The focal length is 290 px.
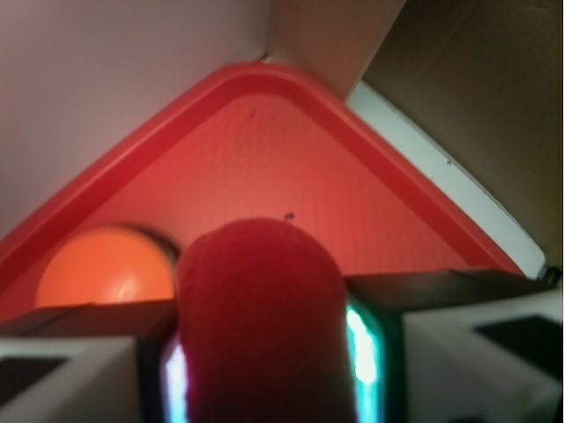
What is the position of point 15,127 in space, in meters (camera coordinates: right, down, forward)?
(-0.117, -0.041, 0.124)

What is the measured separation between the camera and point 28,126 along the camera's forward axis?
0.422 ft

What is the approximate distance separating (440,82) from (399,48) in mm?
36

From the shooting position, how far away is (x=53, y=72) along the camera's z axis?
4.67 inches

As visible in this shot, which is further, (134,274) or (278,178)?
(278,178)

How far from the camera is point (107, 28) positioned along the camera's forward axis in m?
0.122

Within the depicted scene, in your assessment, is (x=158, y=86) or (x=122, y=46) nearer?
(x=122, y=46)

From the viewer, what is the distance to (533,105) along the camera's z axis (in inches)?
6.13

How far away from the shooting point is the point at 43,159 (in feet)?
0.488

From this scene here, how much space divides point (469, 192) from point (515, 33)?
11.9 centimetres

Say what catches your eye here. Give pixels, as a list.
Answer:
- fuzzy red fruit [260,327]

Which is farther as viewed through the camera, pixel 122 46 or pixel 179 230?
pixel 179 230

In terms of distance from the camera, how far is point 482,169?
0.212 m

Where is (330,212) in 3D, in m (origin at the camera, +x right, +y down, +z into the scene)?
(0.043, -0.002, 0.200)

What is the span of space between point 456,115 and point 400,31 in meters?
0.070

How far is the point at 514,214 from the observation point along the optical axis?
21.6 cm

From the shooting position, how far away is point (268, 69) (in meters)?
0.204

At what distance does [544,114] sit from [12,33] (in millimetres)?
266
